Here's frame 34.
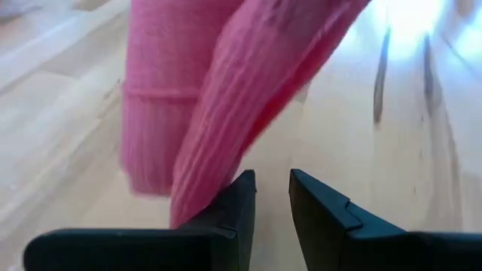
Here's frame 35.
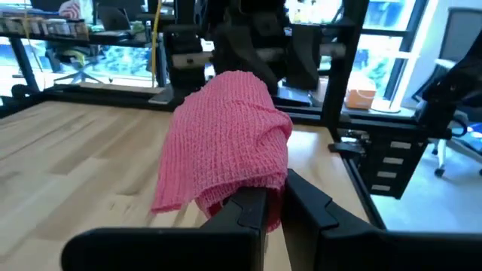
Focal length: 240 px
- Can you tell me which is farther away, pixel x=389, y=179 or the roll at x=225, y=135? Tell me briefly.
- My answer is pixel x=389, y=179.
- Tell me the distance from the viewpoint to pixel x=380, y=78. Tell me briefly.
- Around 123.3 inches.
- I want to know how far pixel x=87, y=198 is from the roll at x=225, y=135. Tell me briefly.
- Approximately 12.9 inches.
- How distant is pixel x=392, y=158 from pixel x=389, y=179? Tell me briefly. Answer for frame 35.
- 2.4 inches
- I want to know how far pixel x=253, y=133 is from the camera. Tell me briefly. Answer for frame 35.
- Somewhere near 3.8 inches.
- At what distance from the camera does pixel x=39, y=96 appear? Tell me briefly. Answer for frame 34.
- I'd estimate 7.1 inches.
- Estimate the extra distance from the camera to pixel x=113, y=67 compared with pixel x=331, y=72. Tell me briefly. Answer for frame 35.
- That's about 107.4 inches.
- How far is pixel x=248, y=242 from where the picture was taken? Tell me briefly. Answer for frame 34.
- About 3.1 inches from the camera.
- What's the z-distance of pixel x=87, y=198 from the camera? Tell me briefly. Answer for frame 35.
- Roughly 13.2 inches.
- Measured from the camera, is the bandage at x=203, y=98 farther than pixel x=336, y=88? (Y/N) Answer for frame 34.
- N
